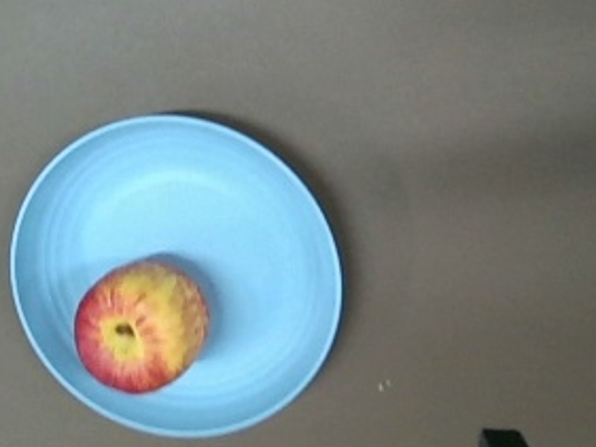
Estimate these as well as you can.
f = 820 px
> Estimate the distance from the camera to the spot at [170, 7].
18.3 in
> How far back from the lens is the spot at [393, 253]?
19.3 in
> The spot at [448, 221] — depth?
18.9 in
> Tell me how far it is between the spot at [448, 221] and the spot at [505, 121].
2.6 in
> Give the depth of the spot at [141, 267] relative to the camera.
18.4 in
